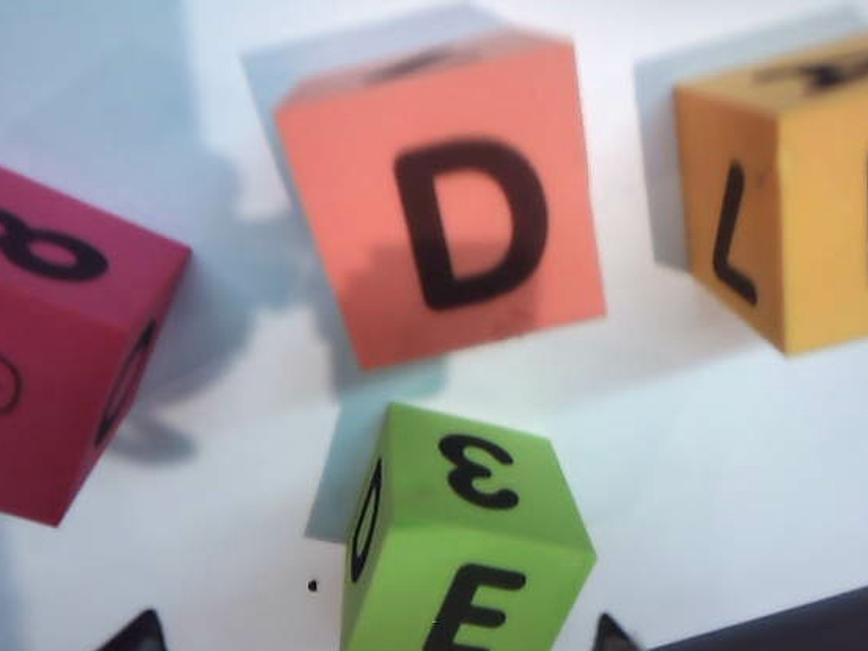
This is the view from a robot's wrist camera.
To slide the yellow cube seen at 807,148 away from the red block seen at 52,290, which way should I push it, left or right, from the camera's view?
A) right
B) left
A
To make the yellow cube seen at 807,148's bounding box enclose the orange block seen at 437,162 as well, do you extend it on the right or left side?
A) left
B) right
A
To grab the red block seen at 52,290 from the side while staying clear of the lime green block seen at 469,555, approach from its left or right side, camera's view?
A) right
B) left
B
